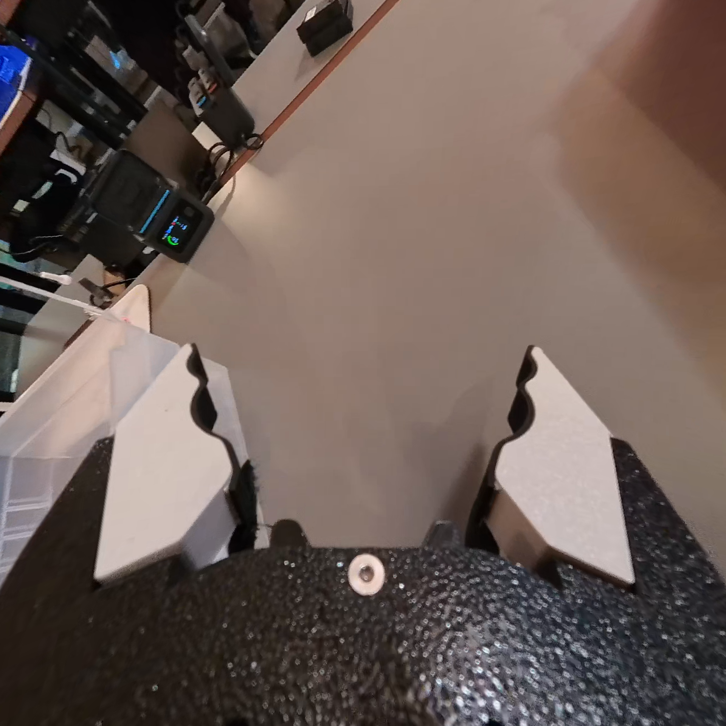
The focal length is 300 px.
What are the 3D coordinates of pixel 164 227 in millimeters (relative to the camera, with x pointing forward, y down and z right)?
(336, -150, -219)

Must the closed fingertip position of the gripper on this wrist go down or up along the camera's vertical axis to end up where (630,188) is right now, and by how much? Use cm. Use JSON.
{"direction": "up", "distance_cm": 8.2}

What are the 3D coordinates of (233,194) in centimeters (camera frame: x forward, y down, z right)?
(36.5, -20.2, -15.5)

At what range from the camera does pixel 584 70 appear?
20.0 cm

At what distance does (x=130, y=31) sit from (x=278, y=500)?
1.974 metres

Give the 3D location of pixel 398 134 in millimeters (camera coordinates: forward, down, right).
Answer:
(264, -198, 31)

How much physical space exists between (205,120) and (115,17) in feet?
5.061

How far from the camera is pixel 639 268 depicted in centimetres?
15.8

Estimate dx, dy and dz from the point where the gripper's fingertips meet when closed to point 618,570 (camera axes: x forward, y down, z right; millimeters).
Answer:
(-98, 52, 45)

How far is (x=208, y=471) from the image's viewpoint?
70 millimetres

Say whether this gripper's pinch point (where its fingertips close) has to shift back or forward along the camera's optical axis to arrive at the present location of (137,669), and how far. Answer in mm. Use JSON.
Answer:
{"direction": "back", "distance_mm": 112}

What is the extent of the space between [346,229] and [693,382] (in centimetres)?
24.1

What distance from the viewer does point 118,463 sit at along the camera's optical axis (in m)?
0.072

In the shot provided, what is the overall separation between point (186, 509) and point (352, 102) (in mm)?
379

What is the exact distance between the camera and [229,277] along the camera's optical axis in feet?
1.067

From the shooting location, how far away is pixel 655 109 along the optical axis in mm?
174

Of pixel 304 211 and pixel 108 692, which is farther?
pixel 304 211

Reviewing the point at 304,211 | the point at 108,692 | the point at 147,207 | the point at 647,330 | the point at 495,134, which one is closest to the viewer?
the point at 108,692

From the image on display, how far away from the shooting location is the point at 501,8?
0.809ft

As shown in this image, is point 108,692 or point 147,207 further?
point 147,207

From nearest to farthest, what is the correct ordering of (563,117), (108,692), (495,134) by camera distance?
(108,692) → (563,117) → (495,134)

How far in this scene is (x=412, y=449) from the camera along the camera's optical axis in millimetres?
189

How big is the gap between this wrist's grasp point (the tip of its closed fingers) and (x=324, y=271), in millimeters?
132

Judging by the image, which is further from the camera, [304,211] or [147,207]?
[147,207]

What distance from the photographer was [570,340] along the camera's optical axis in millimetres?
164

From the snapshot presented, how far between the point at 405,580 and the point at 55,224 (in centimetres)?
273.9
